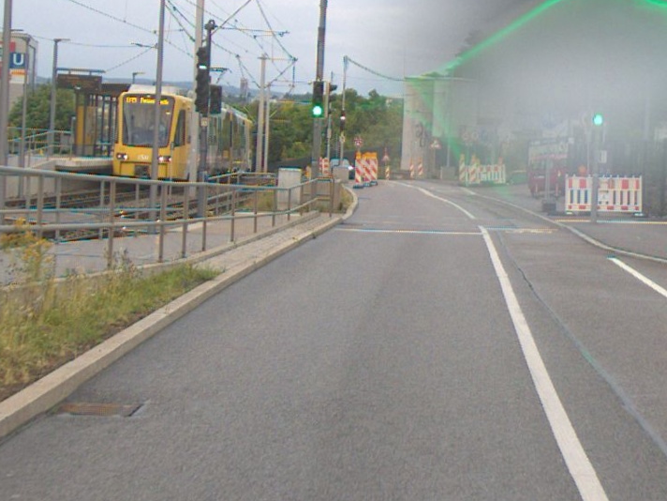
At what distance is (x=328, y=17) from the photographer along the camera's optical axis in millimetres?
40926

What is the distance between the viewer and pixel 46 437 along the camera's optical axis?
8292mm

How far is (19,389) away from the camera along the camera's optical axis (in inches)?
361

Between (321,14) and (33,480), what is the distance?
1354 inches

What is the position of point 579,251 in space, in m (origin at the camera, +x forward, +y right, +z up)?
(24.88, 4.08, -0.03)

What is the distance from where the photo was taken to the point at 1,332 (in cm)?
1047

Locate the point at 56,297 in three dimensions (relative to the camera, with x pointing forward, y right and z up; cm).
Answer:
(1242, -222, -36)

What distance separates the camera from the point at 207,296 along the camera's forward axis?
1580cm

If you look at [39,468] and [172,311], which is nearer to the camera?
[39,468]

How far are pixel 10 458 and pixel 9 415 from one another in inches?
24.1

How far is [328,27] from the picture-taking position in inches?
1621

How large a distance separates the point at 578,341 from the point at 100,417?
506 cm

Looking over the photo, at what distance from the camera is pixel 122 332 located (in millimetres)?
12065

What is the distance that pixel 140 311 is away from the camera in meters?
13.5

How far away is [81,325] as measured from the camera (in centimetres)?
1199

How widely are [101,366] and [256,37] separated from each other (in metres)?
46.3

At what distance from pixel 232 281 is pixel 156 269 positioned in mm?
1180

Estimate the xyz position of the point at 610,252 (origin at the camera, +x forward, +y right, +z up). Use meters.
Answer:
(24.84, 4.57, -0.04)

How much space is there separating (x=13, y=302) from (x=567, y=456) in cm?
513
